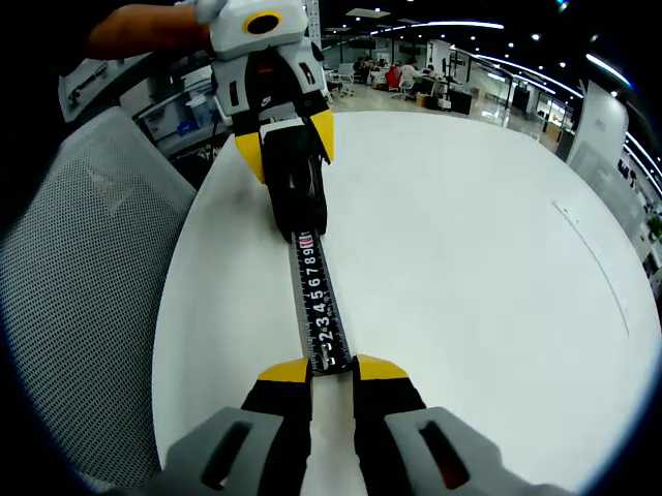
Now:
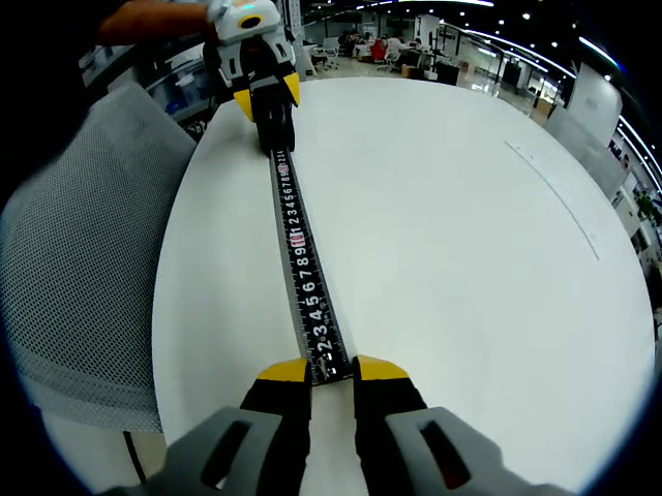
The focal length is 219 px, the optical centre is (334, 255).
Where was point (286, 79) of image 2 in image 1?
[314, 119]
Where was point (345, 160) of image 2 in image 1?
[400, 260]
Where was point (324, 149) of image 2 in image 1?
[367, 234]
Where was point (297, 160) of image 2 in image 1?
[330, 254]
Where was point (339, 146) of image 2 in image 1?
[388, 229]
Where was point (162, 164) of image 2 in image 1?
[150, 225]
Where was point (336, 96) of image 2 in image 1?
[368, 138]
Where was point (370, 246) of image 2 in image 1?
hidden
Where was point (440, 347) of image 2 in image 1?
out of view
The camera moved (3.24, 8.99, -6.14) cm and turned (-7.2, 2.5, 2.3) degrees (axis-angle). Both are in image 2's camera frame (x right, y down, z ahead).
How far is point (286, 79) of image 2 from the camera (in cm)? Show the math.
Same point in image 1: (314, 119)
Lens distortion: too large to triangulate
Depth ≈ 20.7 cm
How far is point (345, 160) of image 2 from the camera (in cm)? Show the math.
Same point in image 1: (400, 260)
Lens distortion: too large to triangulate
Depth ≈ 23.7 cm
